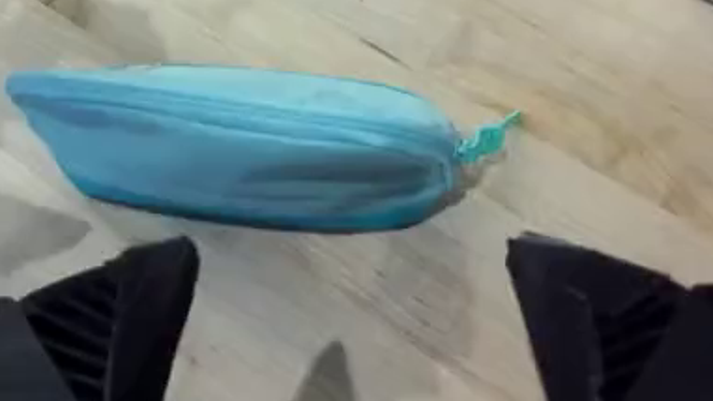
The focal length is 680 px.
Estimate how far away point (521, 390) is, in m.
0.347
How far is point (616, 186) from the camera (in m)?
0.374
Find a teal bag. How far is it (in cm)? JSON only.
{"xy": [272, 148], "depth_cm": 31.9}
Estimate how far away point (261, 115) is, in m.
0.317
